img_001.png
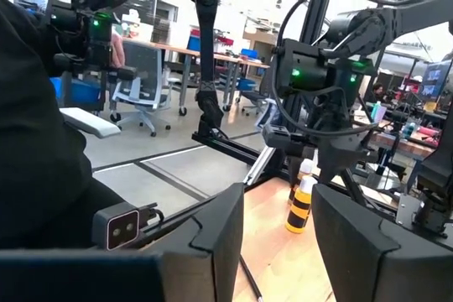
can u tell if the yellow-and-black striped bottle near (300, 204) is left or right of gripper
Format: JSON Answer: {"answer": "right"}
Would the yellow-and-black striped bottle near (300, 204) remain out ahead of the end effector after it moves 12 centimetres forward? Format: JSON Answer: {"answer": true}
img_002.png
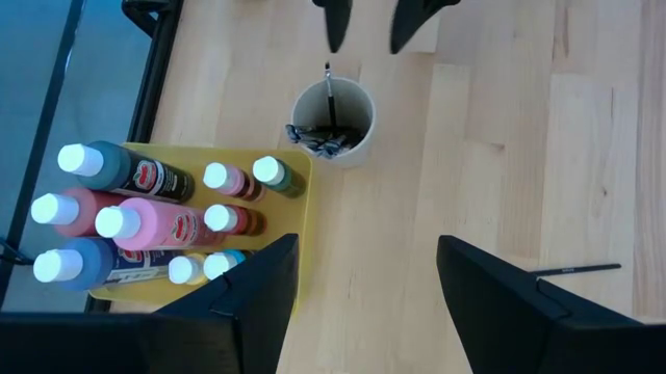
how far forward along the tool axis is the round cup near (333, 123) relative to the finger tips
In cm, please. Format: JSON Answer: {"answer_cm": 28.0}
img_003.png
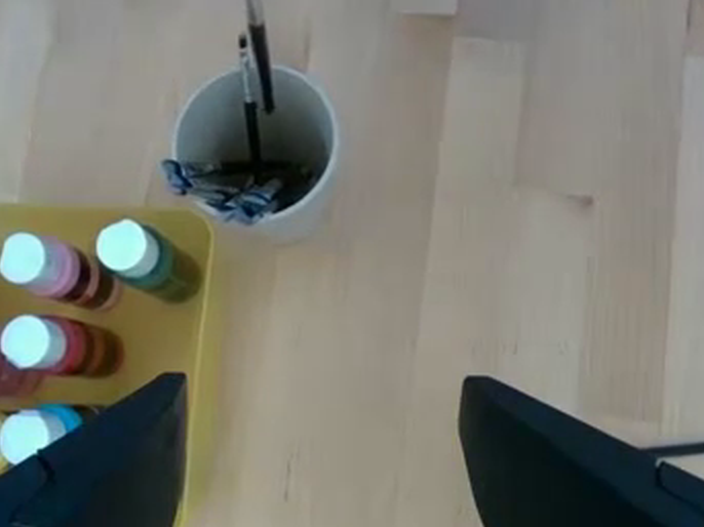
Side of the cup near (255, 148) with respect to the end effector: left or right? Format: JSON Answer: {"answer": "left"}
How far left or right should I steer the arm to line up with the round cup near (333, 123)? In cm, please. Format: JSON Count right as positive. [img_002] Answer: {"right_cm": -1.4}
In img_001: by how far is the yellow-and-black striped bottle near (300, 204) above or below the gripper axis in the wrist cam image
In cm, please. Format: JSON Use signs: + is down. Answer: {"down_cm": 19.4}
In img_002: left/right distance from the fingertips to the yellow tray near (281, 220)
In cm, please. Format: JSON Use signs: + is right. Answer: {"right_cm": -8.1}
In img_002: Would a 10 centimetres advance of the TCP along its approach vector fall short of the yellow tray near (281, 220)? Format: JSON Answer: {"answer": true}
